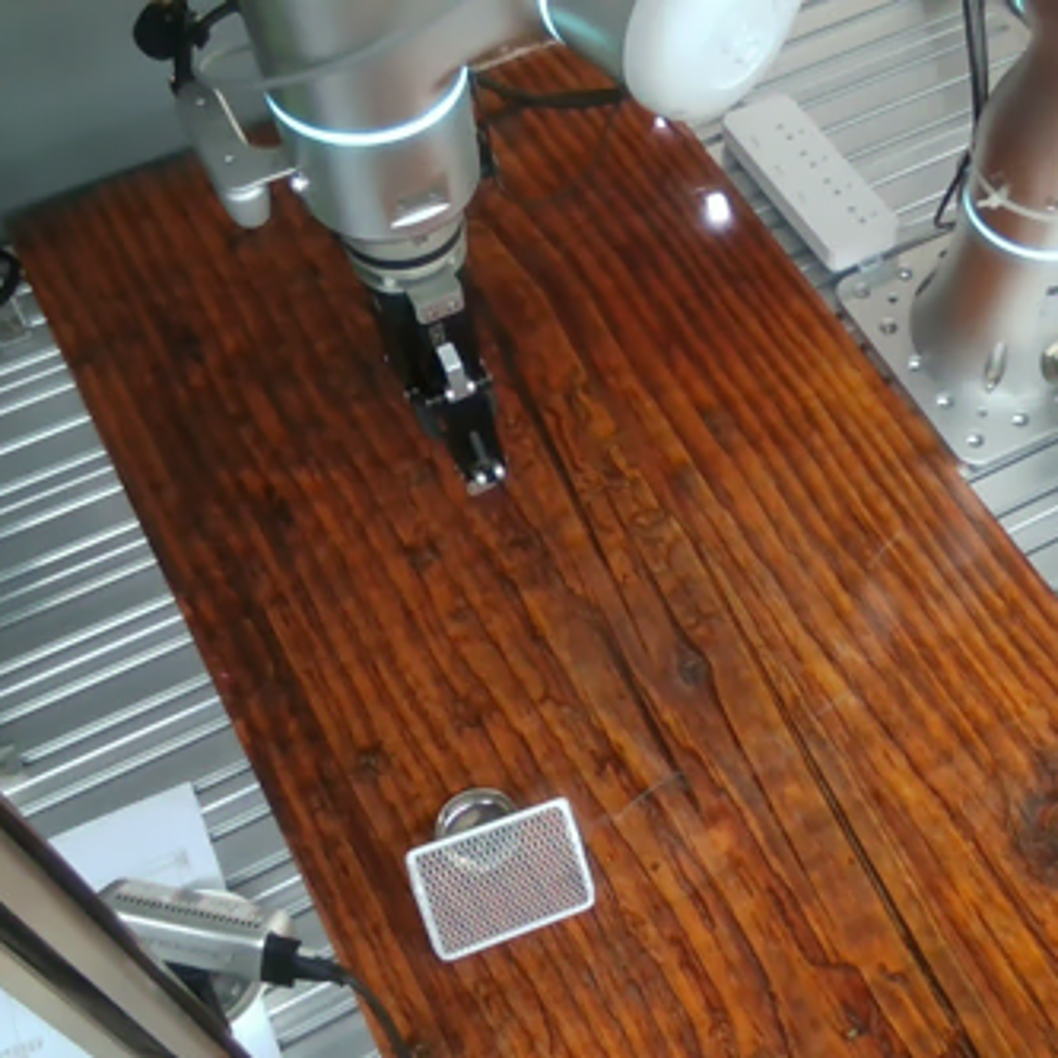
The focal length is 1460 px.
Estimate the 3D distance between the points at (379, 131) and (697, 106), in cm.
15.5
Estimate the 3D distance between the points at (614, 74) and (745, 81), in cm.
6.3
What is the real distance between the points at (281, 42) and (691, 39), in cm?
18.7
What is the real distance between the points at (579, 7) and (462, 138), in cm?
11.8
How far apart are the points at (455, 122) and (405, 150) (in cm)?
3.7
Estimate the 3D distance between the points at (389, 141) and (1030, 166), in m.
0.514
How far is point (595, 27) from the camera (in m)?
0.661
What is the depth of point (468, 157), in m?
0.770
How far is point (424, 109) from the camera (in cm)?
71.1
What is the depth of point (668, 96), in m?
0.668
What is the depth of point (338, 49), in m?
0.662
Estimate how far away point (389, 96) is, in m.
0.693
